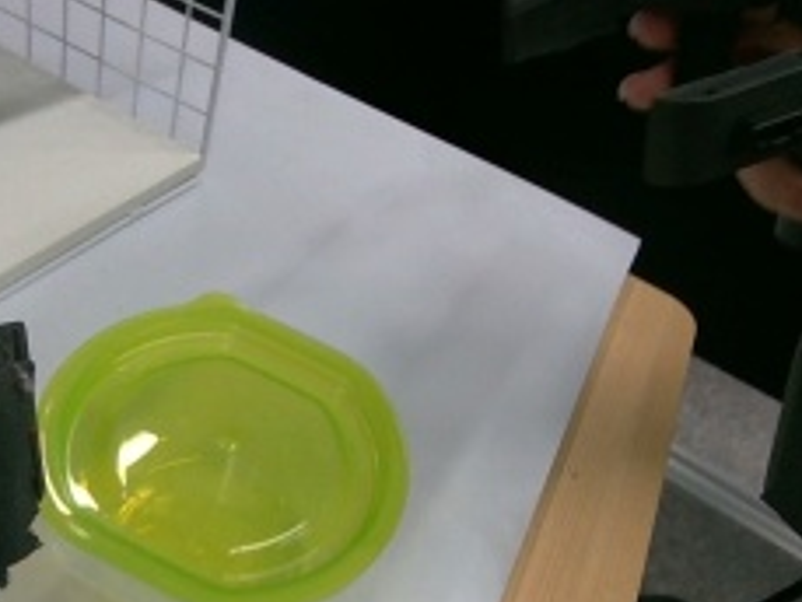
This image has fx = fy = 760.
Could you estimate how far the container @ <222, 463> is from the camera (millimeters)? approx. 220 mm
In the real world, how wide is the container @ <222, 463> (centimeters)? approx. 10.1 cm
